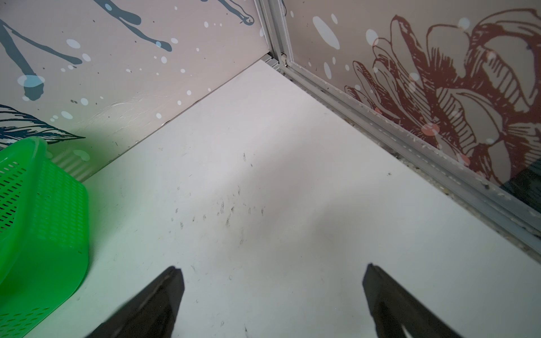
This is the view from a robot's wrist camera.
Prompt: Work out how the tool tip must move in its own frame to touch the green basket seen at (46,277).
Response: Left: 24.8 centimetres, down: 10.6 centimetres, forward: 7.1 centimetres

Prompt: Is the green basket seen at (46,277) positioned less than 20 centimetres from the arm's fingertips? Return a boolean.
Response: False

